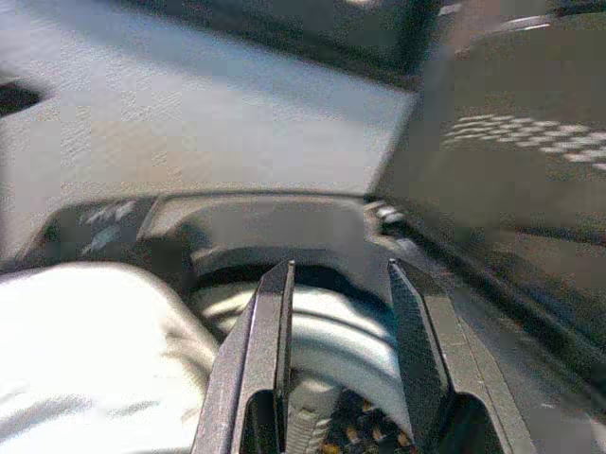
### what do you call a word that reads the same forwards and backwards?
It's called a palindrome, like "level".

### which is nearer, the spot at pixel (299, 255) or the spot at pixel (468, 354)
It looks like the spot at pixel (468, 354) is nearer.

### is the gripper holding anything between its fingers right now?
no, nothing gripped

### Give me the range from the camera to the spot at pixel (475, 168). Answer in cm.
Around 39.6 cm.

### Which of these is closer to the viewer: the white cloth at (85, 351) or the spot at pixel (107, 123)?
That would be the white cloth at (85, 351).

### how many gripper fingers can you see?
There are two gripper fingers in view.

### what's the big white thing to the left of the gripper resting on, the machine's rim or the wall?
the machine's rim

